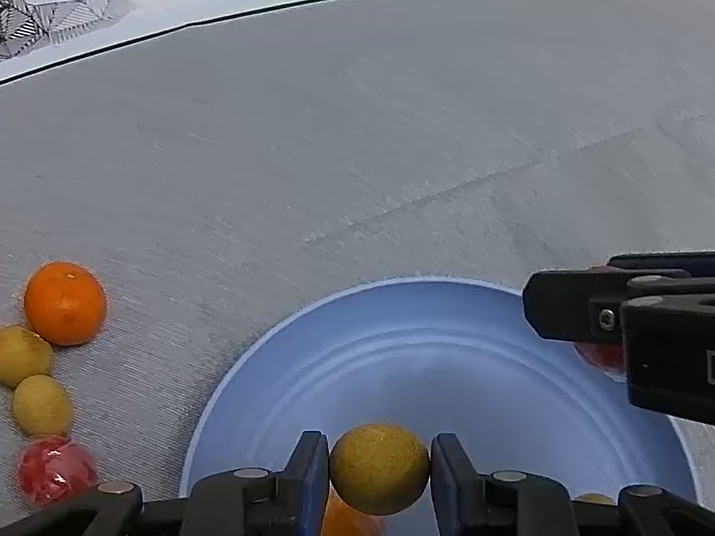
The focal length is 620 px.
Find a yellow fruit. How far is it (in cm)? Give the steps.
Position in the image: (380, 464)
Edge pixels: (379, 424), (379, 515)
Size in the image = 515 - 424 = 91 px
Actual size ~ 2.1 cm
Distance from the camera = focal length * actual size / size in the image = 620 * 2.1 / 91 = 14.3 cm
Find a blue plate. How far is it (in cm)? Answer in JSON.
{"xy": [426, 356], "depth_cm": 26.8}
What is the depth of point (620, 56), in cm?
44.3
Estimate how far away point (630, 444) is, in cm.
24.8
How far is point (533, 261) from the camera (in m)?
0.312
